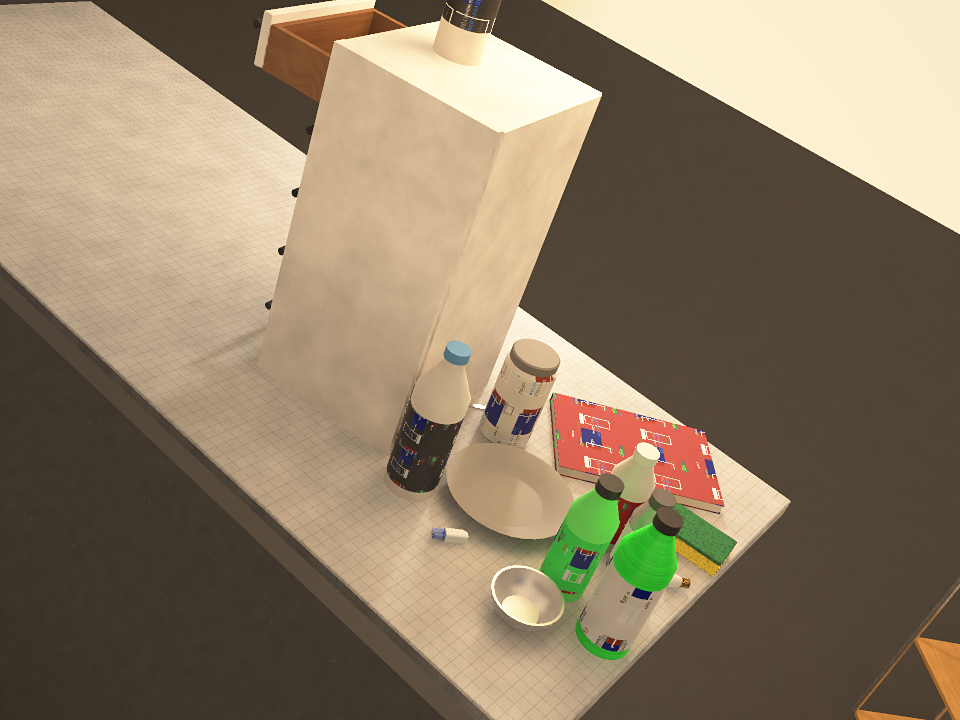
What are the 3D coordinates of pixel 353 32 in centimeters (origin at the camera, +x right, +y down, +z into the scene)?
(-16.3, -42.3, 136.9)

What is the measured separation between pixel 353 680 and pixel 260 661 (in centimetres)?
12.5

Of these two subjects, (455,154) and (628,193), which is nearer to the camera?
(455,154)

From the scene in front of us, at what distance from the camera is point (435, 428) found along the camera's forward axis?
4.043ft

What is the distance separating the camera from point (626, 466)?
128.2cm

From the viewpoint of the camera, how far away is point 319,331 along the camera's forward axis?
1332mm

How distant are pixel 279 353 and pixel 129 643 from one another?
0.419 metres

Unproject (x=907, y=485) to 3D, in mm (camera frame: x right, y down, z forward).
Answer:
(1313, 385, 3258)

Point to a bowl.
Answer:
[526,598]

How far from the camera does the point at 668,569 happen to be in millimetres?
1120

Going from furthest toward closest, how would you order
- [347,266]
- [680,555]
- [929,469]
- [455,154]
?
[929,469], [680,555], [347,266], [455,154]

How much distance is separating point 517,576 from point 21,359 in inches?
23.07

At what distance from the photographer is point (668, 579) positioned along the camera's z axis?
1.126 metres

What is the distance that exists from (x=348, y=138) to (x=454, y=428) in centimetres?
35.4

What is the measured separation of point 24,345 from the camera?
42.22 inches

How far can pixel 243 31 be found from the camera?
452.7 centimetres

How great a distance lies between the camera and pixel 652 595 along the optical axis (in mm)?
1132

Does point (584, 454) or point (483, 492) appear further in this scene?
point (584, 454)
